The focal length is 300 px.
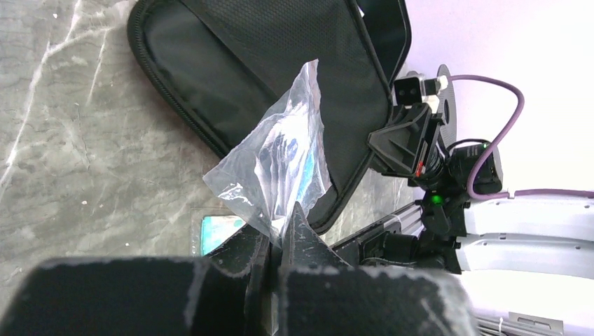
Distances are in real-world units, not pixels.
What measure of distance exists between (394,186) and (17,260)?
2.120ft

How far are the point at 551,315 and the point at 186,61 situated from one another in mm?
907

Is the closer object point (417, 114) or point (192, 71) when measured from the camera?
point (192, 71)

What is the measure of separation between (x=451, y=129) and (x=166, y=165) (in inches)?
24.93

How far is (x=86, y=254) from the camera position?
20.9 cm

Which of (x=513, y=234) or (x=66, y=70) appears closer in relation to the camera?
(x=66, y=70)

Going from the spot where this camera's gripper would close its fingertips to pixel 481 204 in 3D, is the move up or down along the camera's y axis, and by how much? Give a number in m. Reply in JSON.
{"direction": "down", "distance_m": 0.033}

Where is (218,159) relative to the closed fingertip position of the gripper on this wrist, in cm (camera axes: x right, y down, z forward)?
(-7.1, -2.8, 15.1)

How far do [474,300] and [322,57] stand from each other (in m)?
0.788

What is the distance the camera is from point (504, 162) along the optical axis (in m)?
0.707

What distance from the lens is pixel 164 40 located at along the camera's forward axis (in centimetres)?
20.4

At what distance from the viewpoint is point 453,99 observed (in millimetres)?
710

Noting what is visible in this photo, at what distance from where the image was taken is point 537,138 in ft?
2.181

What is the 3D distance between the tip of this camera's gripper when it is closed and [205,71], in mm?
133

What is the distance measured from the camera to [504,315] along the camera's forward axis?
741mm

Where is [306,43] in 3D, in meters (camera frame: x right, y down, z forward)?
(0.010, -0.121, 0.287)

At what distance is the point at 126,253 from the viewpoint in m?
0.230

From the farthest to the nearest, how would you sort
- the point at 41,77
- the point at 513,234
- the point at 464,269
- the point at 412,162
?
1. the point at 464,269
2. the point at 513,234
3. the point at 412,162
4. the point at 41,77

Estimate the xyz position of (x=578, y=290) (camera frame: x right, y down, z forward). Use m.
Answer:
(0.607, 0.260, 0.644)

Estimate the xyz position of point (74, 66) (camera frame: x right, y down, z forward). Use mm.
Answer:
(-153, -71, 206)

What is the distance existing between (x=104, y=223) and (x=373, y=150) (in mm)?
276

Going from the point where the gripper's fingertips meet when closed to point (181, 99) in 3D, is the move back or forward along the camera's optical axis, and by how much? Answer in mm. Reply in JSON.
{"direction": "forward", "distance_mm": 66}

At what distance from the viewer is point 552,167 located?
2.142 ft

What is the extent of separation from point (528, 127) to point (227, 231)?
0.718 metres

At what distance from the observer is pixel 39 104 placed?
19.1cm

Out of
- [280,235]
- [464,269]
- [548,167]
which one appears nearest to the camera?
[280,235]

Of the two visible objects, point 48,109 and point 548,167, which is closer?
point 48,109
